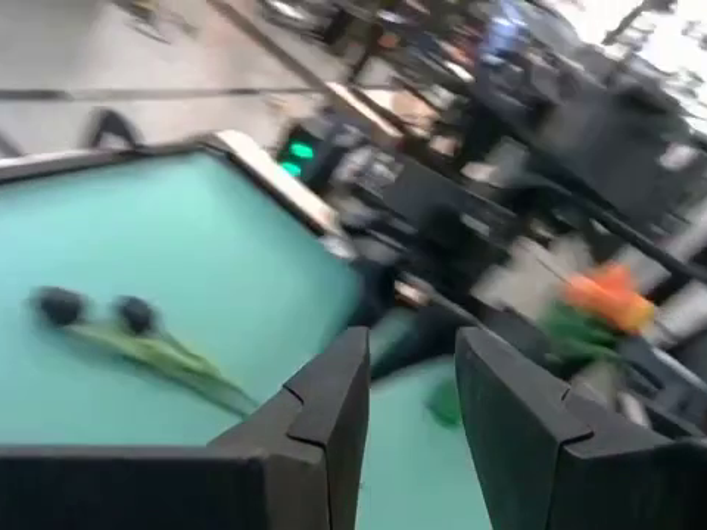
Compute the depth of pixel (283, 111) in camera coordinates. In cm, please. I'd estimate 375.5 cm.
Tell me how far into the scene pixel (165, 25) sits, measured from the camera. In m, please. 3.675 m or so.
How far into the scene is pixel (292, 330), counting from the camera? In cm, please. The camera is 65.9 cm from pixel (292, 330).
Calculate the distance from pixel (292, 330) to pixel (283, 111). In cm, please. Around 338.5 cm.
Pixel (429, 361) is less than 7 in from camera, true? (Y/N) N
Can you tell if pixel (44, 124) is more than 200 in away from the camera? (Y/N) N
